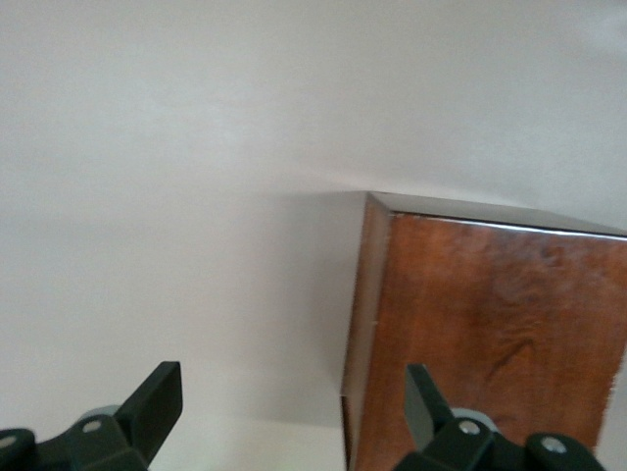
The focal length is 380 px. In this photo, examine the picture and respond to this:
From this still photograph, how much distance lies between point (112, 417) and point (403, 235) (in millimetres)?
300

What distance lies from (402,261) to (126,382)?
53.7 cm

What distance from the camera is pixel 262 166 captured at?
565mm

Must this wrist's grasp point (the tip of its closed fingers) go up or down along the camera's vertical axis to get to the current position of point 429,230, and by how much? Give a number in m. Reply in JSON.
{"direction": "up", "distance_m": 0.071}

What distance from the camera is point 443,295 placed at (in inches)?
14.87

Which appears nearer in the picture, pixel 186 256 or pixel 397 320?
pixel 397 320

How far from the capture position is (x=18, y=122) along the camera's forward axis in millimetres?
560

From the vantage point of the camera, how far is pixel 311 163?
1.845 ft

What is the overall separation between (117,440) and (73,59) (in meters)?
0.616

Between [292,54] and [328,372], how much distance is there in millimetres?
494

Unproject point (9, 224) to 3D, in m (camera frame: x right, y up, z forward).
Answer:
(-0.483, 0.024, 0.592)

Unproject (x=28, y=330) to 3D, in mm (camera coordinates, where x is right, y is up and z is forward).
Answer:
(-480, -151, 628)

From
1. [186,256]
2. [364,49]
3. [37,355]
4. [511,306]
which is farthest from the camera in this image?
[37,355]

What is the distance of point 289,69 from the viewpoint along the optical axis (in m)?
0.536

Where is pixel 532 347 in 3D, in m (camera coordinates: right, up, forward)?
(0.222, -0.111, 0.387)

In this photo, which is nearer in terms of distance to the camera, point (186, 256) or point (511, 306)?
point (511, 306)

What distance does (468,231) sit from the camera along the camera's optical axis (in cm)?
36.4

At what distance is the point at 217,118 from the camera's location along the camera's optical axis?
552mm

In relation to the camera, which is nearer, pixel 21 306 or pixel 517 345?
pixel 517 345

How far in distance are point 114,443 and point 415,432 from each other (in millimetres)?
94

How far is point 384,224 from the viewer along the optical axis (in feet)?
1.292

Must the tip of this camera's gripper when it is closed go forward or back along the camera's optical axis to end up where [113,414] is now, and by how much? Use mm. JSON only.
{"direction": "back", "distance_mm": 44}

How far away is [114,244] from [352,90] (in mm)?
434

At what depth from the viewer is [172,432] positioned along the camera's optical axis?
66.1 centimetres

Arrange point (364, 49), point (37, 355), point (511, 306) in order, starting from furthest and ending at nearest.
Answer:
point (37, 355)
point (364, 49)
point (511, 306)

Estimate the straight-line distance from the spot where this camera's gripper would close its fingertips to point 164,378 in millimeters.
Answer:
55

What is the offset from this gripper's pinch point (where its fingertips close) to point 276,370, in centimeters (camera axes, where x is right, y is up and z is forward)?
(-5.6, -15.5, 46.8)
